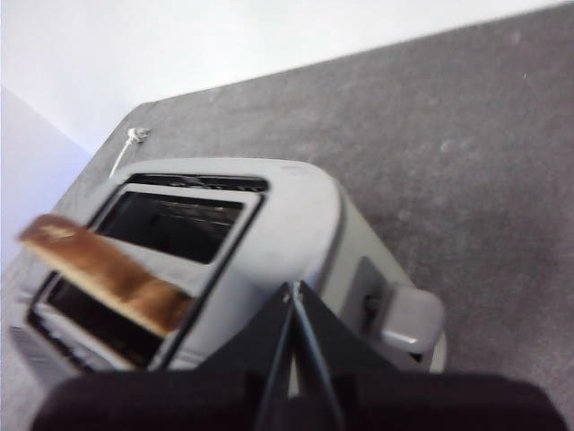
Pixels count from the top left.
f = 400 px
**Question:** The point at <198, 180> closer than the point at <160, 118>?
(1) Yes (2) No
**Answer:** 1

**Question:** Estimate the distance from the camera to the point at <321, 311>.
(1) 4 inches (2) 9 inches
**Answer:** 1

**Question:** The point at <314, 383> — depth?
(1) 10 inches (2) 2 inches (3) 6 inches (4) 4 inches
**Answer:** 4

**Question:** Camera distance of the point at <438, 163>?
(1) 7 inches (2) 16 inches
**Answer:** 2

